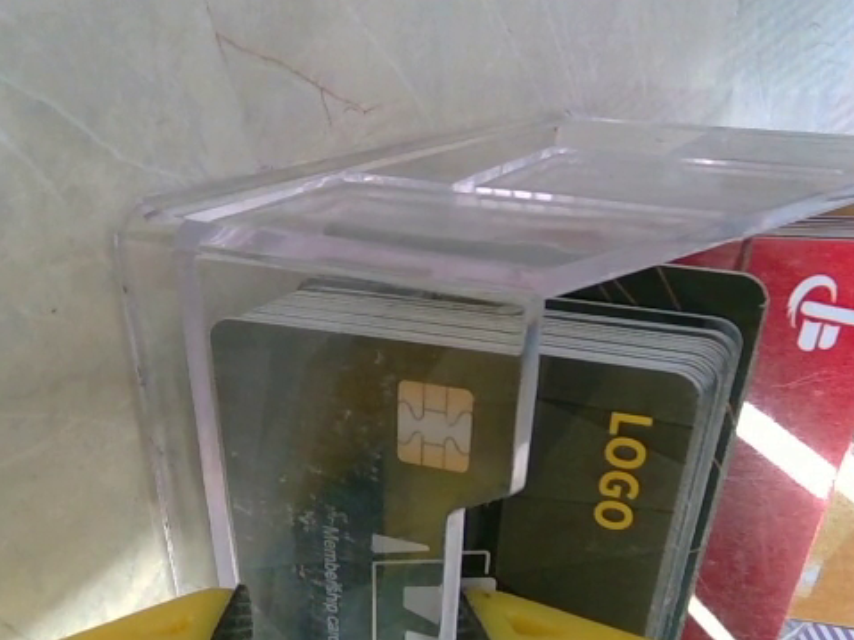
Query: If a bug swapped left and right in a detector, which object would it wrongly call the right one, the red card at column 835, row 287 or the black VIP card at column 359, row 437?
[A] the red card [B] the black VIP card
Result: B
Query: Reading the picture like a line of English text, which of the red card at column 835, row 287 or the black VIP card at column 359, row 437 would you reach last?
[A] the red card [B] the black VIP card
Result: A
